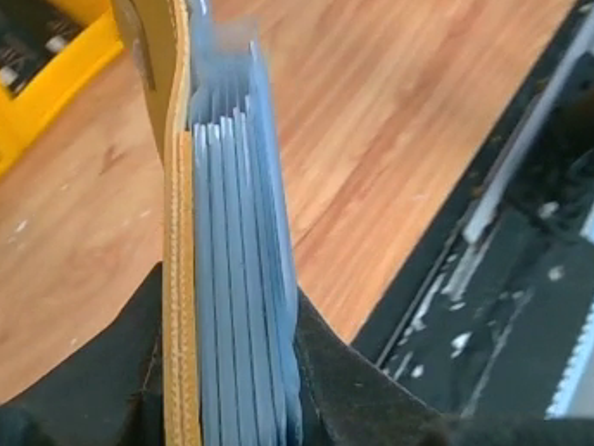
For my depth test, please say which of the surface at [4, 168] and the surface at [480, 54] is the farther object.
The surface at [480, 54].
How far would I have to move to get from the surface at [99, 391] to the surface at [4, 168] in a straight line?
377 millimeters.
Estimate how far from the lens the surface at [501, 337] is.
554 millimeters.
I need the actual distance from the surface at [501, 337] to the surface at [496, 97], not the on-screen one.
211 millimeters.
